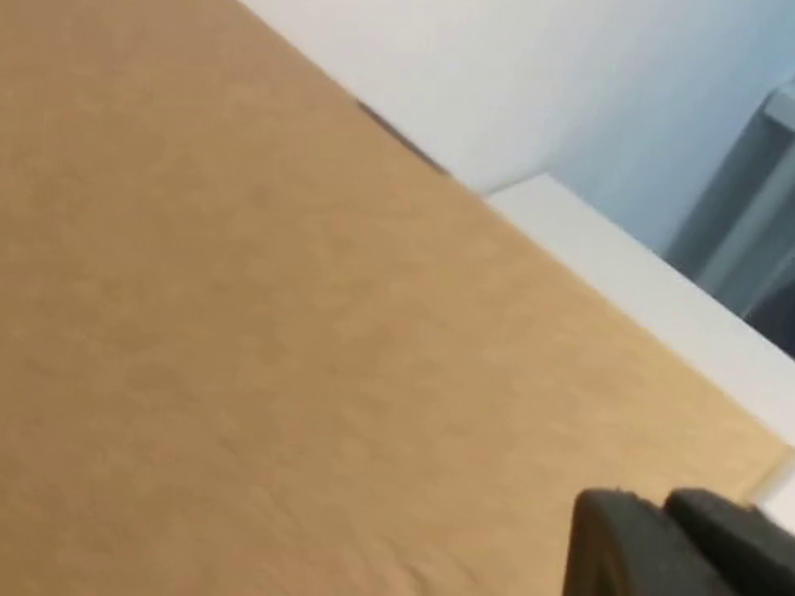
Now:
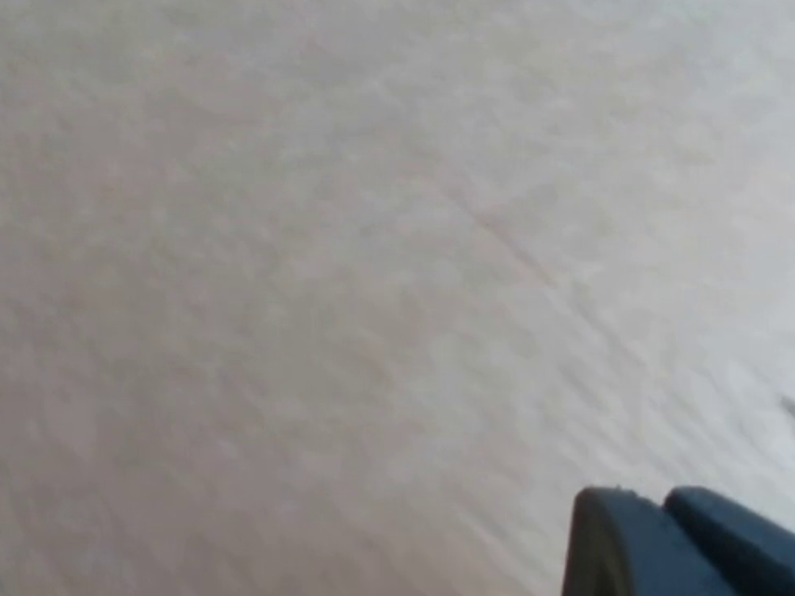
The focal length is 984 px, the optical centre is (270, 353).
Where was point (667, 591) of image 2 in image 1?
on the gripper
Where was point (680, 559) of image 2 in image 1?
on the gripper
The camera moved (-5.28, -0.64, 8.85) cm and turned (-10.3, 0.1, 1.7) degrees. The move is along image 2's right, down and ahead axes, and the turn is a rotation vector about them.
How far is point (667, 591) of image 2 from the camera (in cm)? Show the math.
In image 1: it moves with the camera, so can't triangulate
Depth by eye ≈ 8.8 cm
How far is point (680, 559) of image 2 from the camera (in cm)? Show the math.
In image 1: it moves with the camera, so can't triangulate
Depth by eye ≈ 9.5 cm
